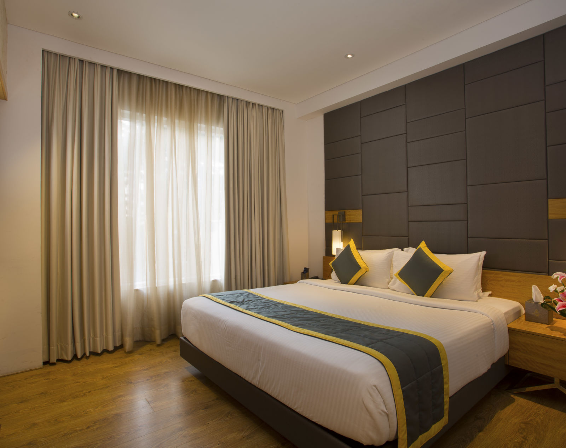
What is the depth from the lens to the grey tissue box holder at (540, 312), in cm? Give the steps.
Opposite edges: (525, 311), (553, 311)
Physical span across the view ≈ 21.1 cm
Span in pixels = 553 - 525 = 28 px
Focal length ≈ 340 px
Depth = focal length × physical span / span in pixels = 340 × 21.1 / 28 = 256.2 cm
